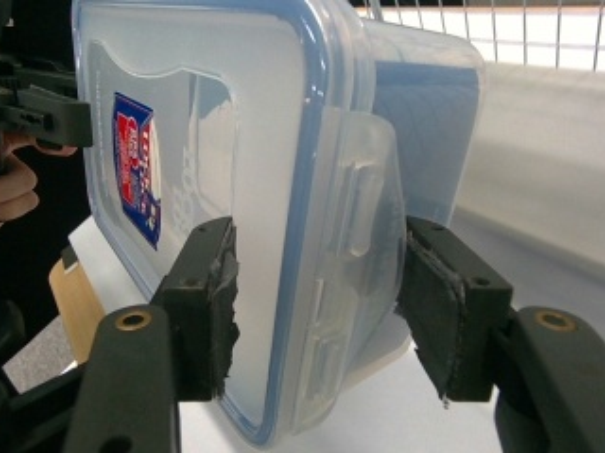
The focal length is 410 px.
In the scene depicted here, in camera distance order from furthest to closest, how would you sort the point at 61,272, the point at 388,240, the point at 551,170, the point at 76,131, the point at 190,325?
1. the point at 61,272
2. the point at 551,170
3. the point at 76,131
4. the point at 388,240
5. the point at 190,325

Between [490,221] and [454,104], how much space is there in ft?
0.617

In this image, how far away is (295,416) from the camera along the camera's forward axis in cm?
10.5

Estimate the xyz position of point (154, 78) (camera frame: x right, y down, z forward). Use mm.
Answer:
(-59, -59, 161)

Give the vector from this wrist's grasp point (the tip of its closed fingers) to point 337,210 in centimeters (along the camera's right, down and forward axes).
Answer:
(0.4, -1.0, -2.7)

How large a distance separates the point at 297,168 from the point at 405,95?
0.032m

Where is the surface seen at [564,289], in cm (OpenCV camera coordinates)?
(14.8, 3.6, 23.9)

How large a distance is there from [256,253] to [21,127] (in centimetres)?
18.4

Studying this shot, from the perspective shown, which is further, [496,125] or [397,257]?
[496,125]

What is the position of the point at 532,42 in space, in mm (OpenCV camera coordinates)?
(195, -157, 358)

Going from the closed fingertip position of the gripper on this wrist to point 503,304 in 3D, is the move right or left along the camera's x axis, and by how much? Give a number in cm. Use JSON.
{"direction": "right", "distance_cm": 3.2}

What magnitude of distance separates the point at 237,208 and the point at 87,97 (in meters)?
0.171

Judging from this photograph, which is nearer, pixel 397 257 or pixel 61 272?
pixel 397 257

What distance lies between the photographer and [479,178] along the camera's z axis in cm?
29.3

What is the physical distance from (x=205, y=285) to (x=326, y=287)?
0.030 metres

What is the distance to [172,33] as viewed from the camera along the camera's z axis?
134 mm

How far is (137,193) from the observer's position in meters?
0.194

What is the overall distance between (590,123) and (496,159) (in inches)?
2.42

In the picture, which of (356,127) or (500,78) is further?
(500,78)

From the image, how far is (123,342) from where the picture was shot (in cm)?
6.0

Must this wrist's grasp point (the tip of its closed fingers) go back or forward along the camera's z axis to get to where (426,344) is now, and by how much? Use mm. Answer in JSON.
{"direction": "back", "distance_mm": 26}

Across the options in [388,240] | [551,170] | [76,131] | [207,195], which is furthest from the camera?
[551,170]

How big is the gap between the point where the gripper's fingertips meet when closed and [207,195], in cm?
4.1

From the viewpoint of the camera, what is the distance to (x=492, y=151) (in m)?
0.303

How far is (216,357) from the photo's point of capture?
0.249ft

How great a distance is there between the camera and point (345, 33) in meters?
0.075

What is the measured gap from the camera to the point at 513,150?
29.7cm
